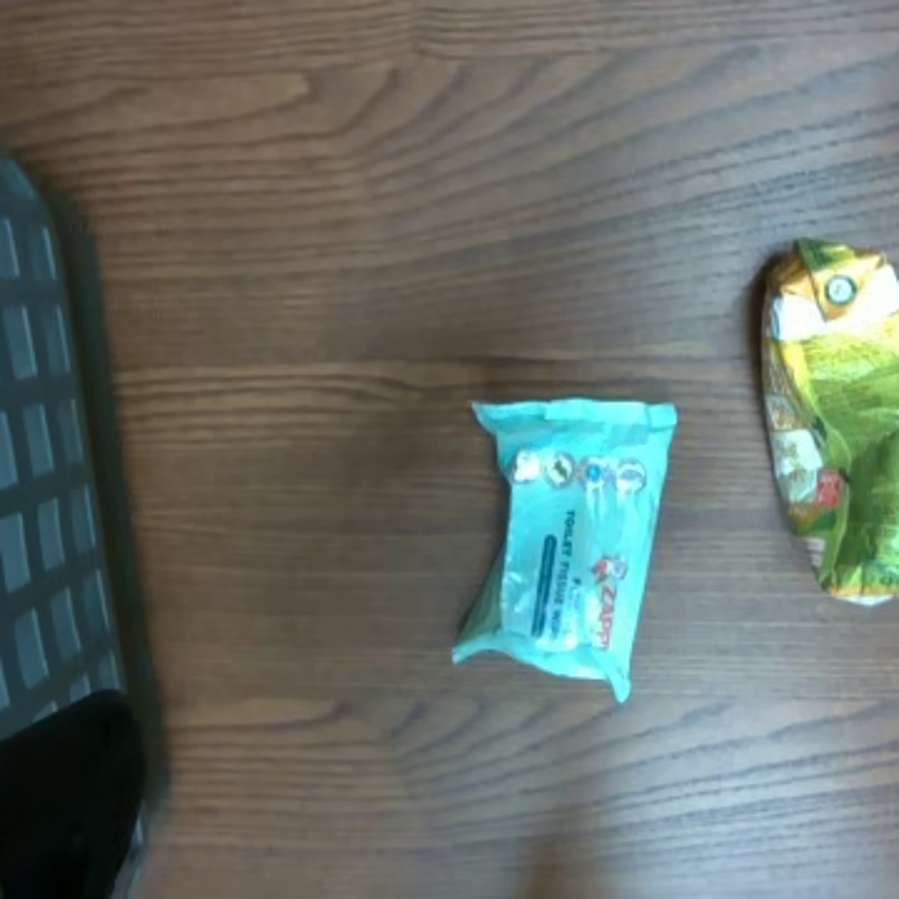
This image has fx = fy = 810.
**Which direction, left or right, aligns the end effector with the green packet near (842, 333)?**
Right.

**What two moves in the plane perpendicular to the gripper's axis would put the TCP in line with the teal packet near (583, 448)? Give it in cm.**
Right: 1.2 centimeters, down: 7.6 centimeters.

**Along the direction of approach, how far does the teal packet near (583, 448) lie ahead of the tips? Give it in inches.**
About 9.3 inches.

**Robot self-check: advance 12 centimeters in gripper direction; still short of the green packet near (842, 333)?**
Yep.

